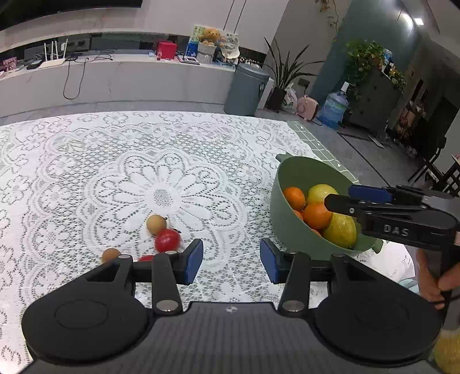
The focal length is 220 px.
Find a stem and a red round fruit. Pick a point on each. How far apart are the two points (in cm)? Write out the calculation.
Stem: at (178, 230), depth ≈ 26.2 cm
Red round fruit: at (167, 240), depth ≈ 24.2 cm
Offset in the image plane ≈ 1.2 cm
Depth offset = 26.2 - 24.2 = 2.0 cm
Straight-line distance = √(offset in the image plane² + depth offset²) = √(1.2² + 2.0²) = 2.3 cm
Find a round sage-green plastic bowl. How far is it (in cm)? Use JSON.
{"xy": [299, 173], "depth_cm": 37.0}
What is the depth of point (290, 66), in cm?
173.5
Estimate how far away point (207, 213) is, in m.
0.320
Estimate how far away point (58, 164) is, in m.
0.285
